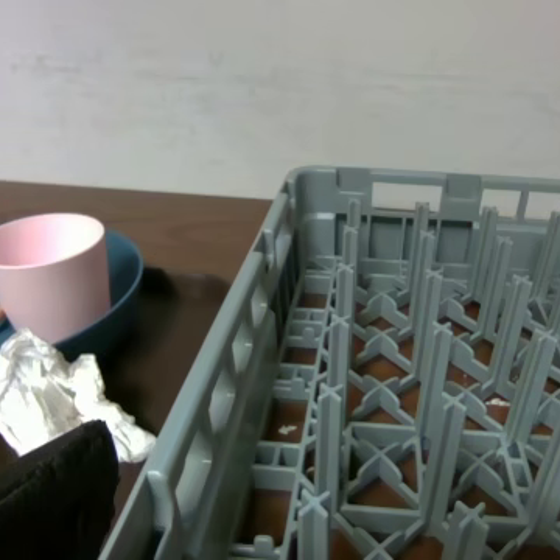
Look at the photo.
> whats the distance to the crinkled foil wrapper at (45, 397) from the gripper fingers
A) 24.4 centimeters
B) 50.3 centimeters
A
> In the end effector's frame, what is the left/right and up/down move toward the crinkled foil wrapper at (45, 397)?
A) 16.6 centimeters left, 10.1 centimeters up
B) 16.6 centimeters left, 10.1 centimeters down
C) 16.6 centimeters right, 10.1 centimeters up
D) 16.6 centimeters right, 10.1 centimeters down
B
